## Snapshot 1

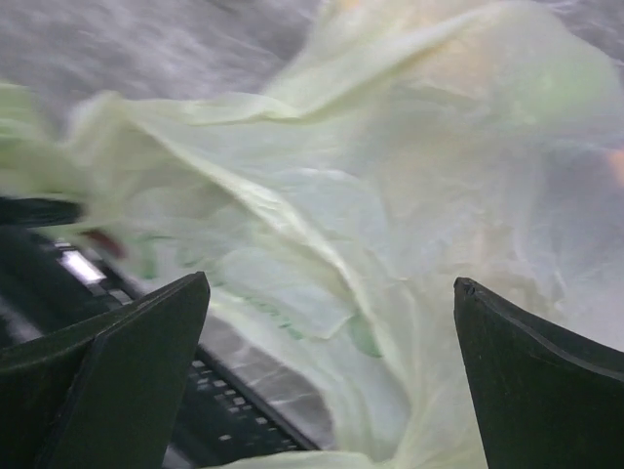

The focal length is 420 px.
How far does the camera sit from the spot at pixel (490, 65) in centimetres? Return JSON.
{"estimate_cm": 24}
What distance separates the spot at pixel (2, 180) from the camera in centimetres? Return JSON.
{"estimate_cm": 14}
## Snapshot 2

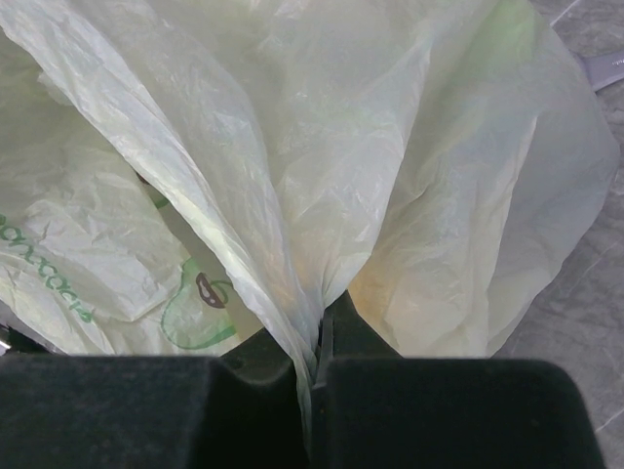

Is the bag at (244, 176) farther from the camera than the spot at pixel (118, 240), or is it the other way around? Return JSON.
{"estimate": "spot at pixel (118, 240)"}
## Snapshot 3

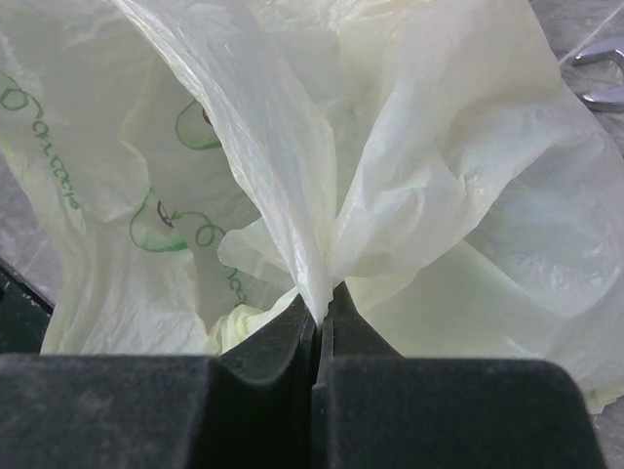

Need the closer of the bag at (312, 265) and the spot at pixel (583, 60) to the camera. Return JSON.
{"estimate": "bag at (312, 265)"}
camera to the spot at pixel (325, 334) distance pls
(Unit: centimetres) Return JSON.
{"estimate_cm": 9}
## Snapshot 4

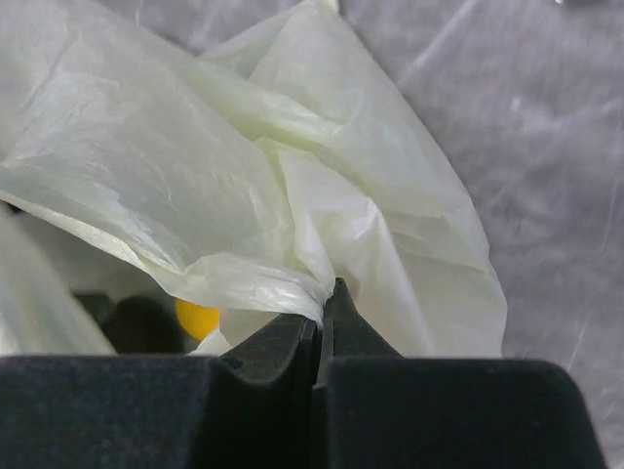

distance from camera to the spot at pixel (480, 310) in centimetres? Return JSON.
{"estimate_cm": 20}
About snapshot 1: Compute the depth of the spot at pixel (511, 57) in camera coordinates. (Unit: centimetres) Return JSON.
{"estimate_cm": 24}
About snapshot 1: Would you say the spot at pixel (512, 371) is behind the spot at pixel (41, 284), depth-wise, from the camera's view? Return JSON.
{"estimate": false}
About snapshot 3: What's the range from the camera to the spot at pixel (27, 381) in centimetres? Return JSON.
{"estimate_cm": 3}
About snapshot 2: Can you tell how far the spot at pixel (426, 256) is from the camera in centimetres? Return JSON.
{"estimate_cm": 17}
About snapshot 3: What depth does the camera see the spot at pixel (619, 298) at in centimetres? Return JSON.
{"estimate_cm": 18}
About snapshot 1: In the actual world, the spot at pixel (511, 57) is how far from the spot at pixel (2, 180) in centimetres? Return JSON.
{"estimate_cm": 25}
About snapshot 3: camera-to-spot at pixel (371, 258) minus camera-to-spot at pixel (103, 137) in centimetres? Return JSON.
{"estimate_cm": -10}
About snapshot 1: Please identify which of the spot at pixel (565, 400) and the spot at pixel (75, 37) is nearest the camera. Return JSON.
{"estimate": "spot at pixel (565, 400)"}
